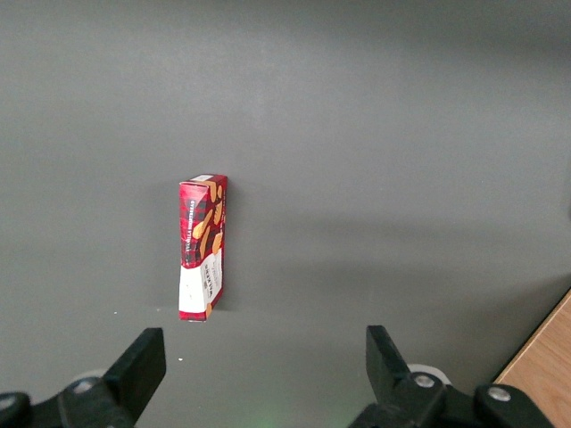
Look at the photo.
pixel (330, 402) / pixel (34, 396) distance (millimeters) = 579
3D distance between pixel (28, 189) and pixel (512, 263) (millimeters) = 774
pixel (28, 189) or pixel (330, 402) in front = pixel (28, 189)
pixel (28, 69) z-depth (millimeters) = 488
further back: pixel (512, 263) or pixel (34, 396) = pixel (34, 396)
pixel (74, 182) camera depth (millimeters) = 526
